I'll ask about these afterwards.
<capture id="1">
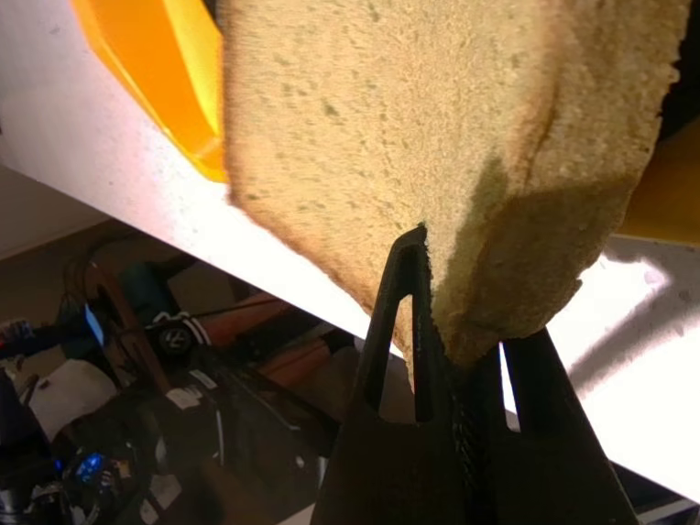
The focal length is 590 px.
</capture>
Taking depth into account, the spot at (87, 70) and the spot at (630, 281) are 39 centimetres apart.
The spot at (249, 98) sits 18 centimetres from the camera.
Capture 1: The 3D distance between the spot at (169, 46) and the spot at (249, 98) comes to 13 centimetres.
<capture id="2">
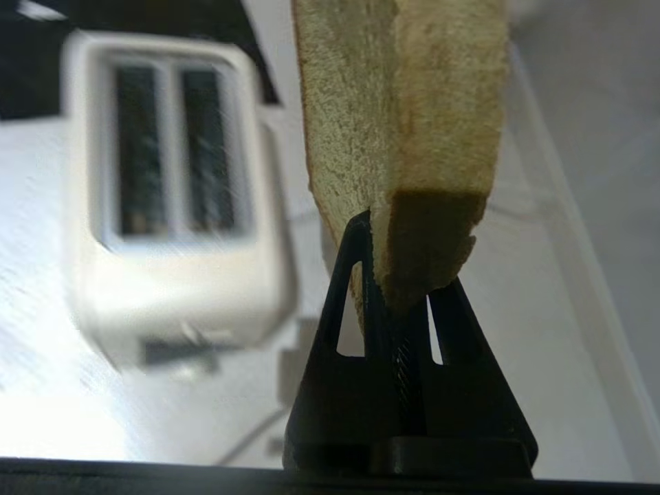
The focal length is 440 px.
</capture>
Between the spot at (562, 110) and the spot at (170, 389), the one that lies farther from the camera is the spot at (562, 110).
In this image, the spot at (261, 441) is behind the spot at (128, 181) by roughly 12 centimetres.
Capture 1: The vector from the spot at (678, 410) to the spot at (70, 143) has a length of 55 centimetres.
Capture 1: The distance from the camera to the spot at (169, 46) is 29 centimetres.
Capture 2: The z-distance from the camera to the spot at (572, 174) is 56 centimetres.
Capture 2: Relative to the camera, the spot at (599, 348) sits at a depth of 52 centimetres.
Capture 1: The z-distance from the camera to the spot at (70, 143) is 55 centimetres.
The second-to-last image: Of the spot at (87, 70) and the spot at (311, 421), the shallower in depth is the spot at (87, 70).
